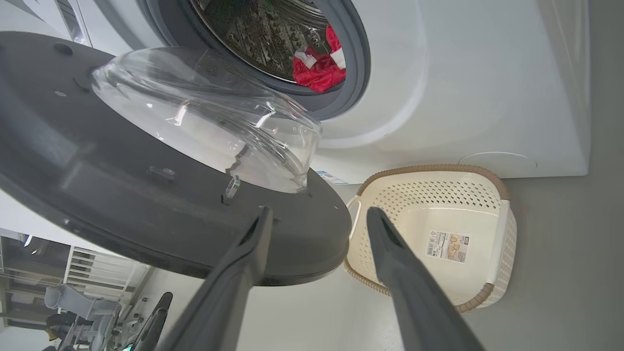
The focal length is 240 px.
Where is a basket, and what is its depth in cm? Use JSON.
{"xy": [442, 201], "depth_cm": 51.8}
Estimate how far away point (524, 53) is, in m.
0.204
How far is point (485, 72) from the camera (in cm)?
23.6
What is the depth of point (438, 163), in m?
0.448
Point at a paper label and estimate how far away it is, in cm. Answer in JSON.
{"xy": [447, 245], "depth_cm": 50.2}
